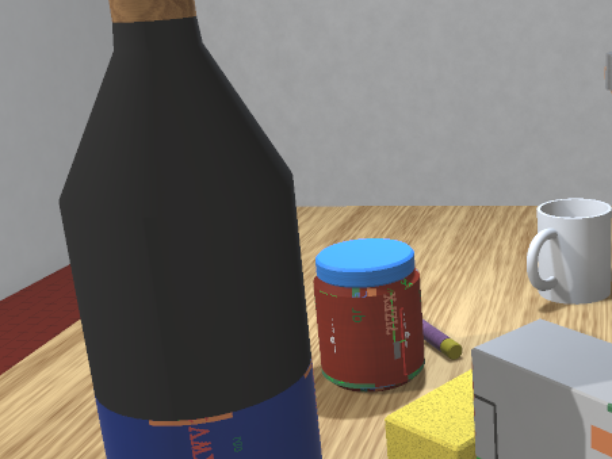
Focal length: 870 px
**Question:** Tell me the distance from the viewpoint to the mug seen at (572, 251). Use inches. Return JSON.
**Answer:** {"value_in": 30.2}

**Question:** what's the real distance the mug seen at (572, 251) to the bottle seen at (198, 340)
Use inches. Return JSON.
**Answer:** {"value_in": 20.8}

**Question:** what is distance of the bottle seen at (198, 340) to the camera
Use inches. Return JSON.
**Answer:** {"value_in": 12.4}

**Question:** The spot at pixel (168, 98) or the spot at pixel (397, 387), which one's closer? Return JSON.
**Answer:** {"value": "spot at pixel (168, 98)"}

**Question:** Give me the range from the camera to the spot at pixel (261, 340). Use inches. Return JSON.
**Answer:** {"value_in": 12.9}

